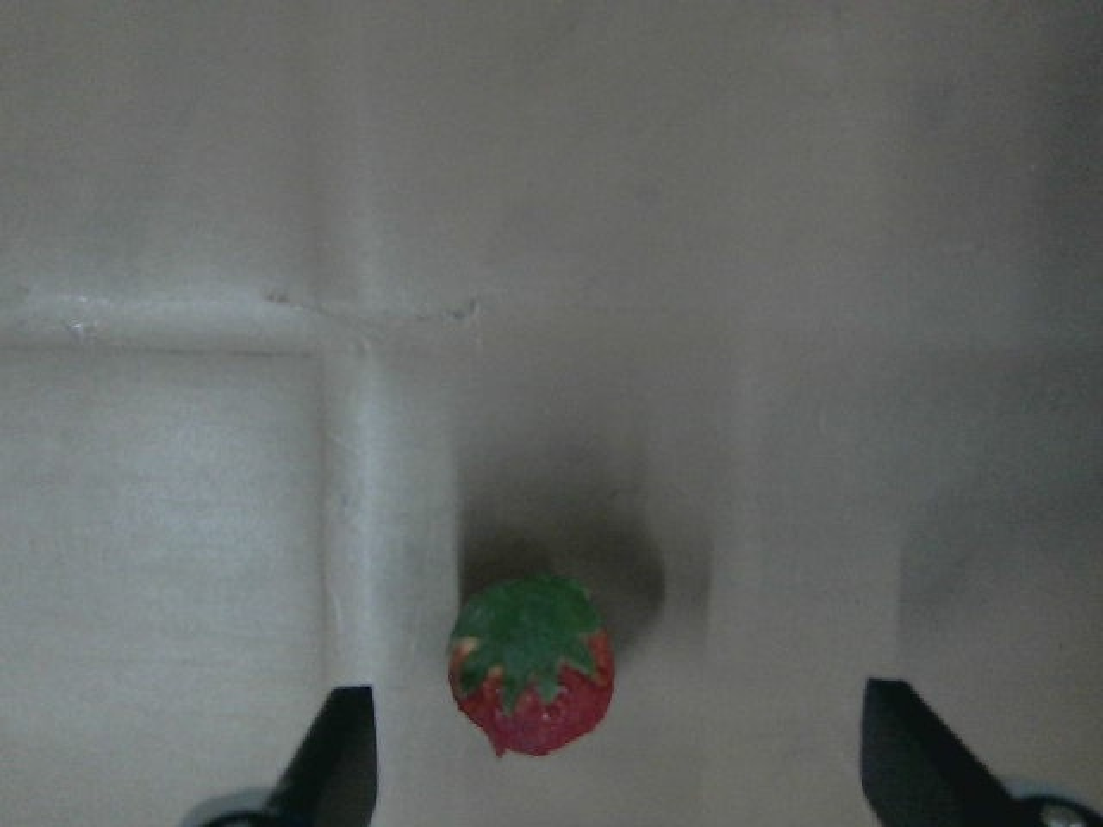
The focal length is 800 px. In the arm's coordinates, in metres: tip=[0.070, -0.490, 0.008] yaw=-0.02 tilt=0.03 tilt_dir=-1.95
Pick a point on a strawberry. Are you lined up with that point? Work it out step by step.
Strawberry: at (529, 665)
Going straight down, the gripper lands at: (612, 679)
Error right in the image: about -0.016 m
Error up in the image: about 0.016 m
Image right, in the arm's axes = (cos(yaw), sin(yaw)) = (cos(-0.02), sin(-0.02)) = (1.000, -0.020)
Image up, in the arm's axes = (-sin(yaw), cos(yaw)) = (0.020, 1.000)
Move = error right * image right + error up * image up = -0.016 * (1.000, -0.020) + 0.016 * (0.020, 1.000) = (-0.016, 0.016) m
Goal = tip + move = (0.070, -0.490) + (-0.016, 0.016) = (0.054, -0.474) m
Length of the move = sqrt((-0.016)^2 + 0.016^2) = 0.023 m
Lined up (within 0.02 m)? 0.023 >= 0.02, so no
